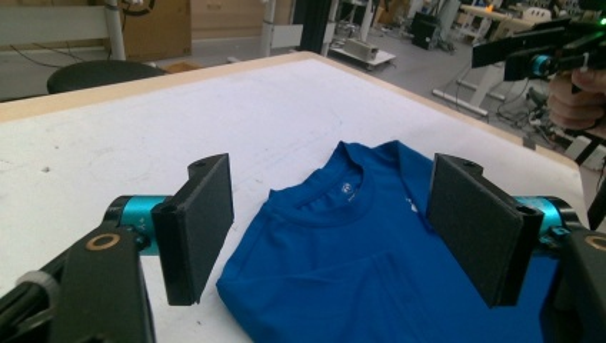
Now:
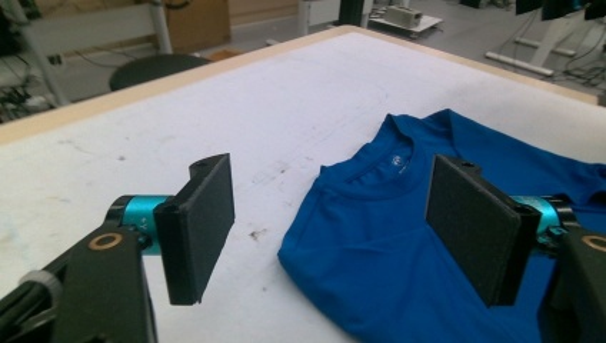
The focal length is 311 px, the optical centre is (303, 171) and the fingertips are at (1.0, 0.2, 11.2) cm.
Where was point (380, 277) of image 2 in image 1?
[323, 309]
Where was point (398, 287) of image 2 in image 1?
[340, 320]
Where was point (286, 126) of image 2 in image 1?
[238, 146]
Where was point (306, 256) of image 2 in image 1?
[248, 286]
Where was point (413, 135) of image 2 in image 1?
[364, 163]
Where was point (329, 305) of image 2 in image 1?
[268, 340]
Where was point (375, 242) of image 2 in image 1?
[320, 271]
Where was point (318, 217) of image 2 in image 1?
[263, 243]
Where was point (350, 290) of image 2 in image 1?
[291, 324]
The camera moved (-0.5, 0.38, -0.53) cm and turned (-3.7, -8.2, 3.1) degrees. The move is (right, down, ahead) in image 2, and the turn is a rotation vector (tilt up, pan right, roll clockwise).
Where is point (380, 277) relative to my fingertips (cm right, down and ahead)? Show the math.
Match in image 1: (323, 309)
Lens distortion: small
Without the rotation = (323, 309) rotated by (3.7, 8.2, -3.1) degrees = (374, 286)
Disparity in y = 286 - 277 = 9 px, too small to triangulate
Depth: about 20.2 cm
Right of the camera = (x - centre x) * depth / focal length = (380 - 303) * 20.2 / 311 = 5.0 cm
Down from the camera = (y - centre y) * depth / focal length = (277 - 171) * 20.2 / 311 = 6.9 cm
Offset = (right, down, depth) - fingertips = (5.0, 6.9, 20.2) - (1.0, 0.2, 11.2) = (4.0, 6.7, 9.0) cm
Between the fingers? no
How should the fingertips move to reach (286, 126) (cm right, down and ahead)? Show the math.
Match in image 1: (238, 146)
Lens distortion: small
Without the rotation = (238, 146) rotated by (3.7, 8.2, -3.1) degrees = (281, 129)
Disparity in x = 281 - 286 = -5 px, too small to triangulate
Depth: about 34.6 cm
Right of the camera = (x - centre x) * depth / focal length = (286 - 303) * 34.6 / 311 = -1.9 cm
Down from the camera = (y - centre y) * depth / focal length = (126 - 171) * 34.6 / 311 = -5.0 cm
Offset = (right, down, depth) - fingertips = (-1.9, -5.0, 34.6) - (1.0, 0.2, 11.2) = (-2.9, -5.2, 23.4) cm
Between the fingers? no
